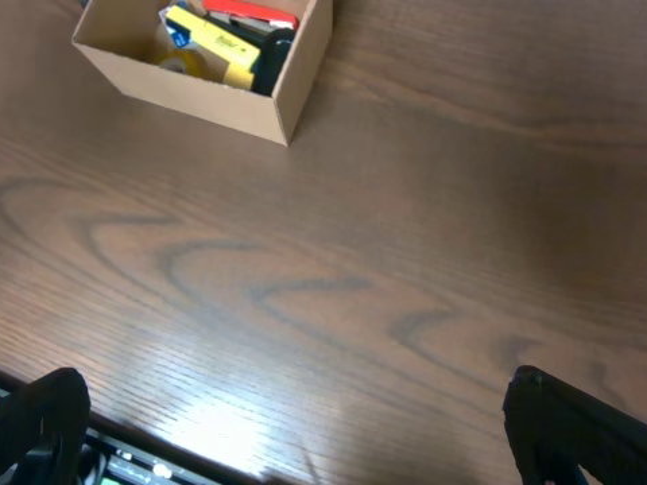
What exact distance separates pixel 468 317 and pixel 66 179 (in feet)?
1.391

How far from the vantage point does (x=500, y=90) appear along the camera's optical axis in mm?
447

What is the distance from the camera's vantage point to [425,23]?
0.461 m

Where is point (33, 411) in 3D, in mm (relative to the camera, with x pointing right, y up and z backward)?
(-54, -32, -77)

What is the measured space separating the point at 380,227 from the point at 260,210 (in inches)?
4.63

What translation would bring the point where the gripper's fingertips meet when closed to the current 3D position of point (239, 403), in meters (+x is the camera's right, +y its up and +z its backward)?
(-0.071, -0.114, -0.304)

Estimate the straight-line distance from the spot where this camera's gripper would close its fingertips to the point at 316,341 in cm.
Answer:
31.8

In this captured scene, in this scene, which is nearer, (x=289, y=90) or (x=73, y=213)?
(x=289, y=90)

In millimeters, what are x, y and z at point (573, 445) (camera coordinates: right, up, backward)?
(40, -33, -73)

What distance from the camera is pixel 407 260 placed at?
42.0 centimetres

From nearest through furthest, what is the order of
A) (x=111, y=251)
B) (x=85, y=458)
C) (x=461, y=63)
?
(x=85, y=458) < (x=111, y=251) < (x=461, y=63)

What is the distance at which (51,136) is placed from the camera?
0.446 meters

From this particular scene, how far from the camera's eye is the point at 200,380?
402mm

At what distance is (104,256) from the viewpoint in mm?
424

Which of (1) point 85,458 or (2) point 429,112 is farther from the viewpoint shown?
(2) point 429,112

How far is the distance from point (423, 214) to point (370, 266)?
0.235 feet

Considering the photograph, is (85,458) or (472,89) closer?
(85,458)

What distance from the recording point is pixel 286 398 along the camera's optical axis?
399 millimetres

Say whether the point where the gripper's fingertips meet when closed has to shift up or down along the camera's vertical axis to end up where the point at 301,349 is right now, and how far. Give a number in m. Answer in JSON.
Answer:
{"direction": "down", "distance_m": 0.065}

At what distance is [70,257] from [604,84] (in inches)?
21.97

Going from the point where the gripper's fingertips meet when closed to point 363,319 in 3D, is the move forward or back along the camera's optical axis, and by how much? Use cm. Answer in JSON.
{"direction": "forward", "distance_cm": 31.6}

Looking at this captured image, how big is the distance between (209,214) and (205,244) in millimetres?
30

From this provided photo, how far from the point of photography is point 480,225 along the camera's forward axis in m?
0.424

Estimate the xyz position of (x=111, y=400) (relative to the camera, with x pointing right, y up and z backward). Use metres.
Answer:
(-0.202, -0.151, -0.400)

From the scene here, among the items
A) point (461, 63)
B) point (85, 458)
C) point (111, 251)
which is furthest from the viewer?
point (461, 63)

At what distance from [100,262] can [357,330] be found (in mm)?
263

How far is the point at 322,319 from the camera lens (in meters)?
0.411
